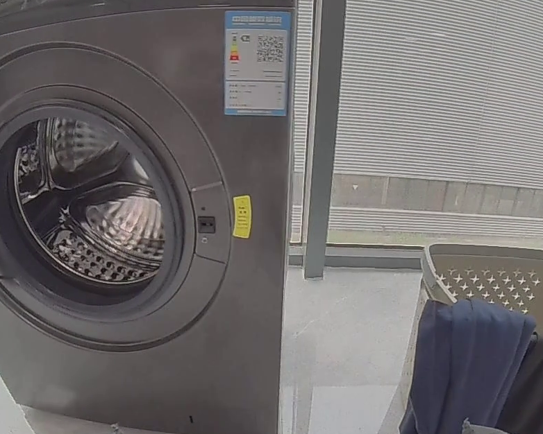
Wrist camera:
Query: Please report the distance between the lens and point (23, 340). Use cm.
Result: 55.3 cm
Query: how far away is point (414, 159) from the camera in this shot
Use cm.
Result: 120.6 cm
Query: Quick sanity check: point (533, 87) more than 200 cm out from the camera? Answer yes or no.
Result: no
Query: I'd like the distance from the camera to point (437, 50). Use cm.
Result: 106.0 cm
Query: In terms of distance to the camera, which is greater: point (540, 103) or point (114, 205)?
Result: point (540, 103)
Query: How far does point (194, 318) lie from the point of view of this shot? Use cm.
Result: 50.7 cm
Query: Distance from point (114, 205) to point (194, 318)? Use cm.
Result: 37.8 cm
